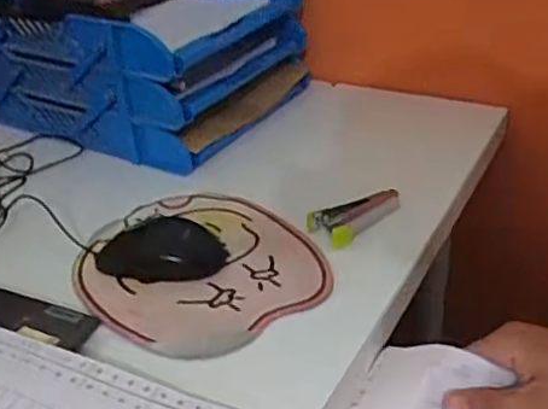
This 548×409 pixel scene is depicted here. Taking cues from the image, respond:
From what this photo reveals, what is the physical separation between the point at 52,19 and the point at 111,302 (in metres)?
0.34

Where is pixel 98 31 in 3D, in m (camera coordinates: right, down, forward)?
(-0.172, -0.169, 0.692)

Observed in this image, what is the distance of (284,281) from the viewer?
569mm

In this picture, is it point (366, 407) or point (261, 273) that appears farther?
point (261, 273)

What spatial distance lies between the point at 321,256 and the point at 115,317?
178 millimetres

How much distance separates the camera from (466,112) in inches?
35.28

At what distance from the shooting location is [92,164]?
29.71 inches

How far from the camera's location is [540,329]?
470mm

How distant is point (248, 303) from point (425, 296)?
0.22m

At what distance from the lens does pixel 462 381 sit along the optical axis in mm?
477

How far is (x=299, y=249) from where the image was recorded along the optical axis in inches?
23.83

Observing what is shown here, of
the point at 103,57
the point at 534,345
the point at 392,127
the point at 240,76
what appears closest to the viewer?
the point at 534,345

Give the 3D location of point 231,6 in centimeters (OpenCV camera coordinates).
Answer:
(-5.6, -25.8, 91.5)

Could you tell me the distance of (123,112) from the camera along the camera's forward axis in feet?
2.41

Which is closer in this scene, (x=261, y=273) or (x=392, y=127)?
(x=261, y=273)

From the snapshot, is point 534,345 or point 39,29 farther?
point 39,29

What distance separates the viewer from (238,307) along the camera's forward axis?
546 mm

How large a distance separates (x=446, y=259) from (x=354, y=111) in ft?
0.93

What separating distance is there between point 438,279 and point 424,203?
374 mm

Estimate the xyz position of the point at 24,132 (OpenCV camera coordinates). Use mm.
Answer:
(-303, -88, 863)

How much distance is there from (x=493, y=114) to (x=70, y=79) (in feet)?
1.70

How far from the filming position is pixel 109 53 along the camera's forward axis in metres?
0.69

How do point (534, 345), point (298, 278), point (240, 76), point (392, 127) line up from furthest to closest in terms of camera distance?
point (392, 127) > point (240, 76) > point (298, 278) > point (534, 345)
